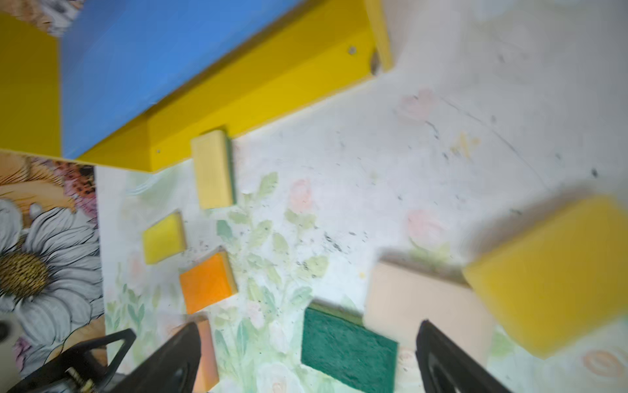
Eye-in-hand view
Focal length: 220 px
Question: If this photo were printed and then turned round through a full circle, which side would the cream rectangular foam sponge located at (x=409, y=298) be on, left or right?
Answer: Right

Question: Name the side of the yellow sponge located at (x=164, y=236) where the cream rectangular foam sponge located at (x=409, y=298) isn't, left or right.
Answer: Left

